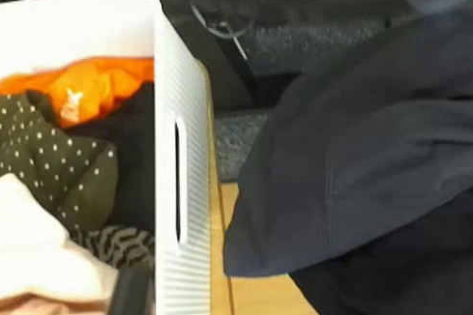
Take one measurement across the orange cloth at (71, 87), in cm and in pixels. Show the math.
Actual size ≈ 5.1 cm
Edge pixels: (67, 67), (80, 121)
Apparent size = √((80 - 67)² + (121 - 67)²) = 56 px
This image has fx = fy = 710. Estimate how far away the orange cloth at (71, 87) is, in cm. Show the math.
Distance from the camera = focal length × actual size / apparent size = 710 × 5.1 / 56 = 64.7 cm
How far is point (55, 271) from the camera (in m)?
0.571
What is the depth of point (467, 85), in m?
0.402
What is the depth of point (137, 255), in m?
0.613
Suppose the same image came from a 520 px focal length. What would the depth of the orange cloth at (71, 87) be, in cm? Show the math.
Distance from the camera = focal length × actual size / apparent size = 520 × 5.1 / 56 = 47.4 cm
